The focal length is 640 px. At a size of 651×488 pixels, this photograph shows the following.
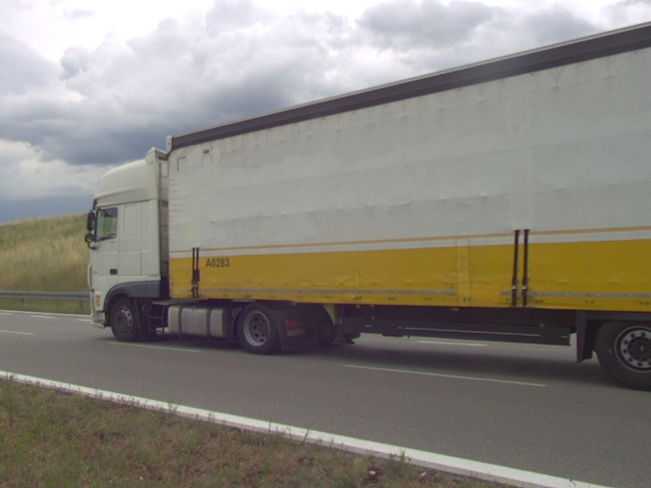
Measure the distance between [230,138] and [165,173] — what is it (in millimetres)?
1894

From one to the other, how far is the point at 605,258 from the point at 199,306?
6917 millimetres

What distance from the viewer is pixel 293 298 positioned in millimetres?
10523

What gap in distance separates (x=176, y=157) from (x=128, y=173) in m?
1.57

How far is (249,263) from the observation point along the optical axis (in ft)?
36.2

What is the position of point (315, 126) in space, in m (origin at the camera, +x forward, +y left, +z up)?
(10.31, 0.19, 1.81)

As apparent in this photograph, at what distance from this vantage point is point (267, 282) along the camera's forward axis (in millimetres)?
10846

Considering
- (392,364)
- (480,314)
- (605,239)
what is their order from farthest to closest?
(392,364), (480,314), (605,239)

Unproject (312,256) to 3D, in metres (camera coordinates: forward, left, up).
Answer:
(10.27, 0.23, -0.19)

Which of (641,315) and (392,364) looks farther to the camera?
(392,364)

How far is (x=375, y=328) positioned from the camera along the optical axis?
10960 millimetres

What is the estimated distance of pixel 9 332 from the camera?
16.3 meters

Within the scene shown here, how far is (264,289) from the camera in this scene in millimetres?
10851

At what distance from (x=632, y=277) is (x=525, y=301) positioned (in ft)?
3.90

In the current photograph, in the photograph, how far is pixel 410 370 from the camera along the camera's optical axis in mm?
9346

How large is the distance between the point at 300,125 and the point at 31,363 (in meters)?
5.66

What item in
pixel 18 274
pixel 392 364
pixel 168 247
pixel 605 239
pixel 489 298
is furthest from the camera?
pixel 18 274

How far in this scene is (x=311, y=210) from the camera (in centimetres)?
1031

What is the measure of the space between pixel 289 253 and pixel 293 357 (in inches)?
65.2

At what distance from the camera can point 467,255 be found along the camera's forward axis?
8883 mm

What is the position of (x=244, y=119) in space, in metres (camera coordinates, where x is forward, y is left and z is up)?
(11.29, 1.44, 2.15)

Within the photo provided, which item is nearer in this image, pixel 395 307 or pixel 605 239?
pixel 605 239

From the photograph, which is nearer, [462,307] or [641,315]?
[641,315]
